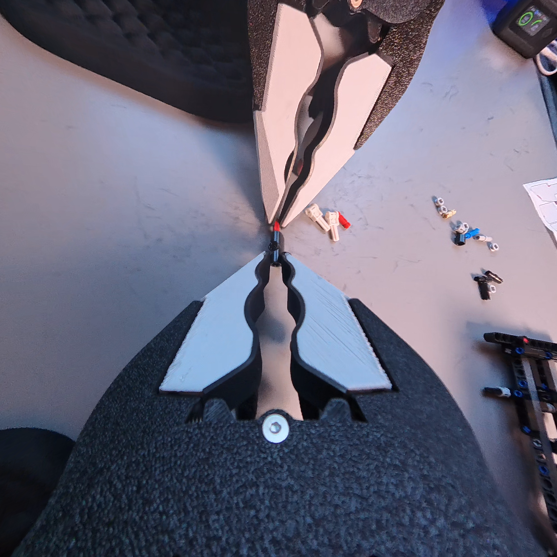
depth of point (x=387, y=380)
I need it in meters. 0.066
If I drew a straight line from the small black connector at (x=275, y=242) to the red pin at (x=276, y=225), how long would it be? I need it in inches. 0.7
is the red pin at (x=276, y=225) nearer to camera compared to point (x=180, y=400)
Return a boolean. False
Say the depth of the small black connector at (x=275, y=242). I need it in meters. 0.153
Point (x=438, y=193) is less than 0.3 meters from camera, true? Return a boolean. True
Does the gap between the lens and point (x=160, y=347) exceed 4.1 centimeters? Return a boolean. True
